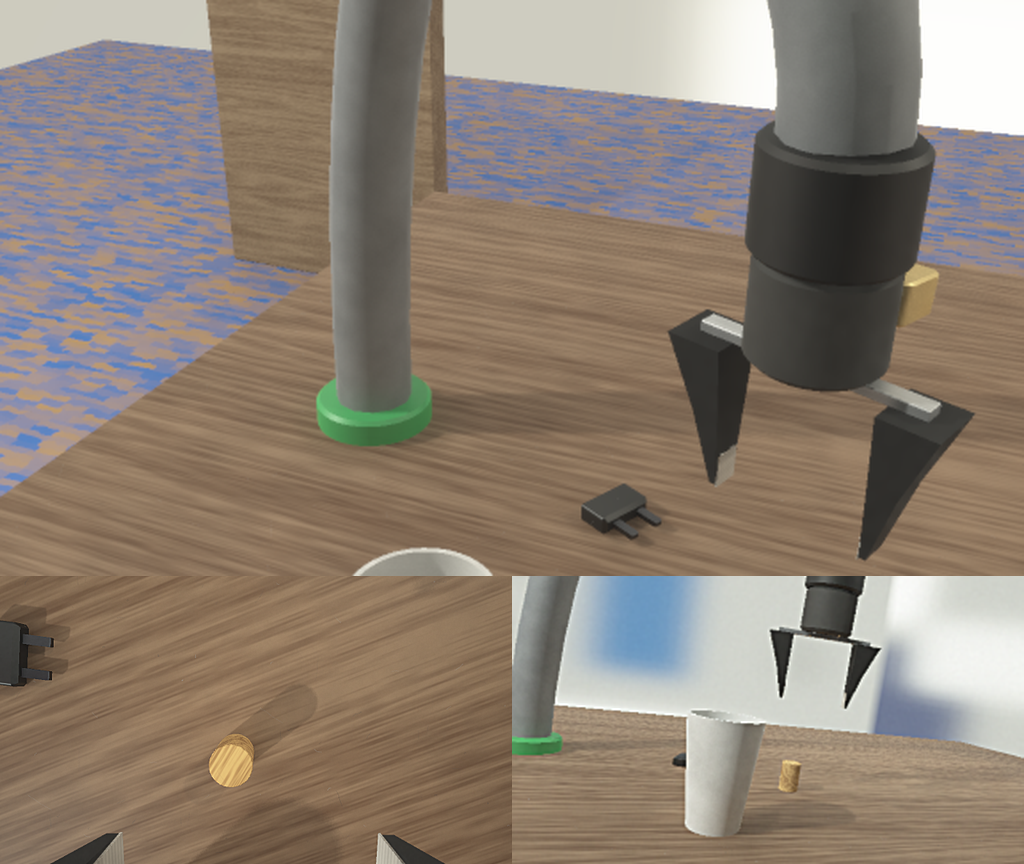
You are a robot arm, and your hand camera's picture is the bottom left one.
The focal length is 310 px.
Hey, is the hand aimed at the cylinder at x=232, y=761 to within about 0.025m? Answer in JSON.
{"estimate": true}

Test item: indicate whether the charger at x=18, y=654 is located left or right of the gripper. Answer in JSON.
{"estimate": "left"}

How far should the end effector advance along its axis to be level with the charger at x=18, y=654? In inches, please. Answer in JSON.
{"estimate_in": 4.6}

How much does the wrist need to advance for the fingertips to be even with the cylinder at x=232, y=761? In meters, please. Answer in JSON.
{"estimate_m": 0.086}

